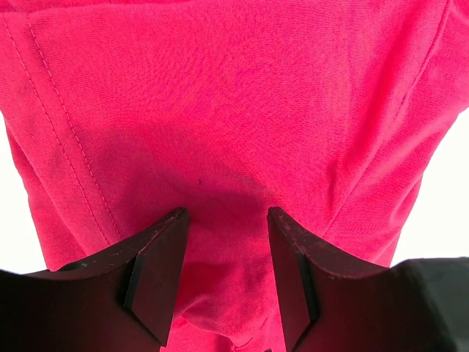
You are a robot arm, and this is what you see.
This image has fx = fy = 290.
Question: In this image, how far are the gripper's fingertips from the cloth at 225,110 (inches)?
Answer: 2.1 inches.

